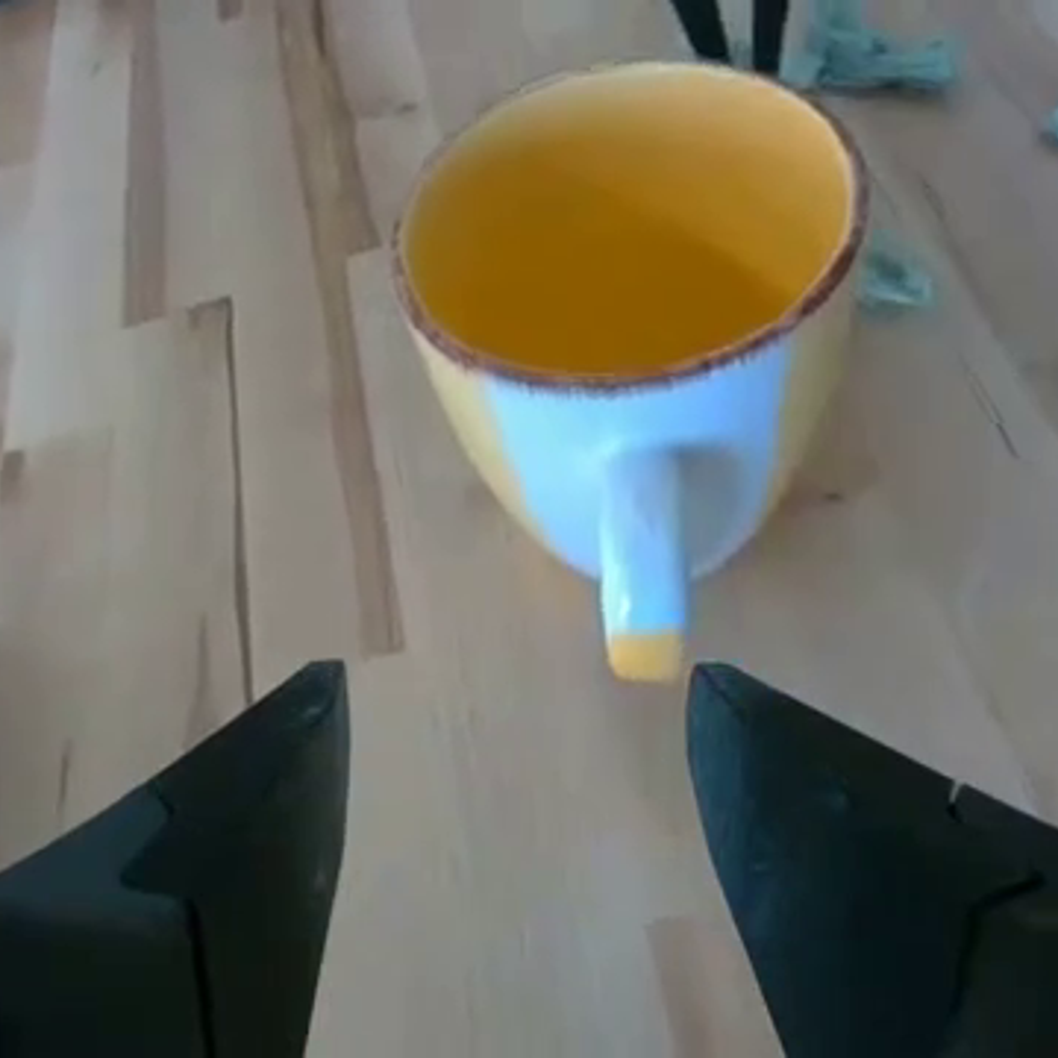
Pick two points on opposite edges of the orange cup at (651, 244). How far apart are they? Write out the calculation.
Actual span ~ 9.9 cm
Endpoints: (503, 505), (749, 74)
Apparent span = sqrt((749 - 503)**2 + (505 - 74)**2) = 496 px
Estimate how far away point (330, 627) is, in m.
0.27
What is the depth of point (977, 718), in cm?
21.2
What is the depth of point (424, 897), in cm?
22.2
